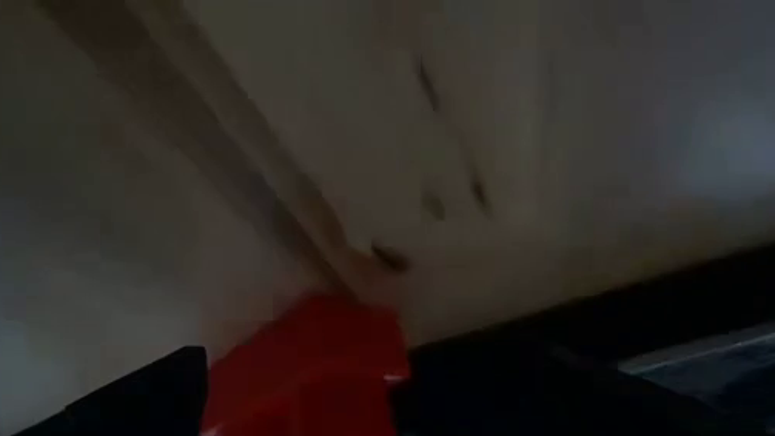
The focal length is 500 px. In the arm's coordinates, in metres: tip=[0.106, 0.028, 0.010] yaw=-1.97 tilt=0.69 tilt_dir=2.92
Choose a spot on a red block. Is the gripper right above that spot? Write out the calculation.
Red block: pixel (308, 384)
Going straight down, the gripper lands at: (359, 280)
Gap right in the picture ≈ -0.015 m
Gap up in the picture ≈ -0.010 m
Picture right, in the arm's axes = (cos(yaw), sin(yaw)) = (cos(-1.97), sin(-1.97)) = (-0.389, -0.921)
Picture up, in the arm's axes = (-sin(yaw), cos(yaw)) = (0.921, -0.389)
Move = gap right * picture right + gap up * picture up = -0.015 * (-0.389, -0.921) + (-0.010) * (0.921, -0.389) = (-0.003, 0.018) m
New position = tip + move = (0.106, 0.028) + (-0.003, 0.018) = (0.103, 0.046) m
Distance to move = sqrt((-0.003)^2 + 0.018^2) = 0.018 m
Lined up (within 0.02 m)? 0.018 < 0.02, so yes
